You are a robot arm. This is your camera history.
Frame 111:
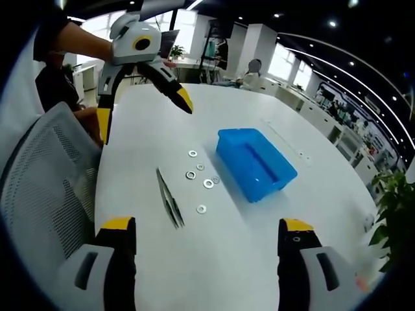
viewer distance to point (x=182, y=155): 294mm
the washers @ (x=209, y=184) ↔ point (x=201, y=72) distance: 2335mm
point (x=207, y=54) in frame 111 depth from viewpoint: 1537mm
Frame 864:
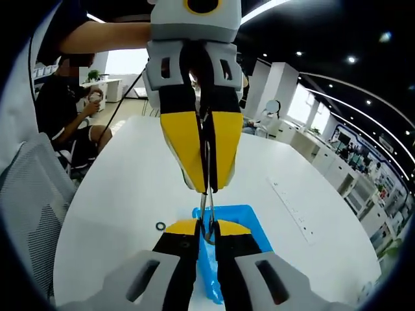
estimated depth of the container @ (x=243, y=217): 261mm
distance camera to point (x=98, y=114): 2235mm
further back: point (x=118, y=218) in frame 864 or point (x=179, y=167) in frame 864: Point (x=179, y=167) in frame 864
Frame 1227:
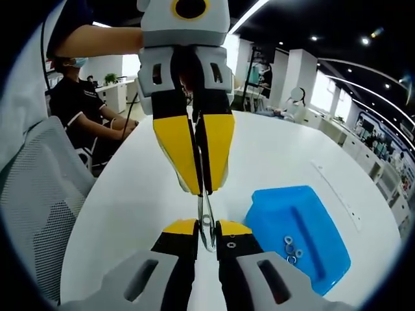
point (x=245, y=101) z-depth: 2120mm
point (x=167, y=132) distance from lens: 74mm
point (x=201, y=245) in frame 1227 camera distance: 149mm
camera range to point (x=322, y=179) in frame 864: 641mm
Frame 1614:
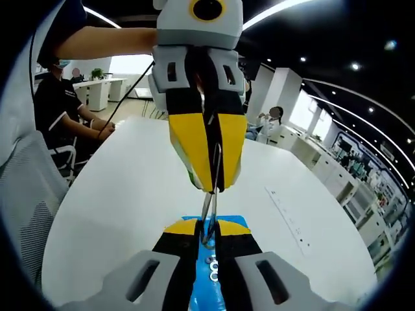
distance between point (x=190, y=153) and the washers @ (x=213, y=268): 215mm
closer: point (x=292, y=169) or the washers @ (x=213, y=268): The washers @ (x=213, y=268)
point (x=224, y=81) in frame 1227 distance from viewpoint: 92mm
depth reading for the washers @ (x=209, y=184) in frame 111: 254mm
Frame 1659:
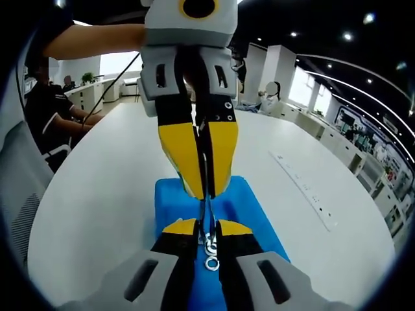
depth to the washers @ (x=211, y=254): 136mm
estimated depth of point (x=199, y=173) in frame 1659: 77mm
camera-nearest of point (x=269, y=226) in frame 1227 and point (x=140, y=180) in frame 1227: Point (x=269, y=226) in frame 1227
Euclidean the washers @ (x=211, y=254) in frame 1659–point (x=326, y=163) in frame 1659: 590mm
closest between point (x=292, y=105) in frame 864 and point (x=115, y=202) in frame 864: Point (x=115, y=202) in frame 864
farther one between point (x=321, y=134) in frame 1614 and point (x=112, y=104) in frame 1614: Point (x=321, y=134) in frame 1614
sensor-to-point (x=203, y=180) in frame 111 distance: 259mm
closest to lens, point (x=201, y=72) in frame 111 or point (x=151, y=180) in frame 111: Point (x=151, y=180) in frame 111
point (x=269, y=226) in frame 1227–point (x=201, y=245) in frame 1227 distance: 106mm
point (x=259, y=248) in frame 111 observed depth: 176mm
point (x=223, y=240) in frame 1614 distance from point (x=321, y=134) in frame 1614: 6222mm
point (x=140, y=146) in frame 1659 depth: 300mm
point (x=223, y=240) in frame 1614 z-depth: 74mm
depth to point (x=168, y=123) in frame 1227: 75mm
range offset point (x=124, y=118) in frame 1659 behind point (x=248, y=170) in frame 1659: 124mm
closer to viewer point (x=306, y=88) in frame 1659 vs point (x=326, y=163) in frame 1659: Point (x=326, y=163) in frame 1659
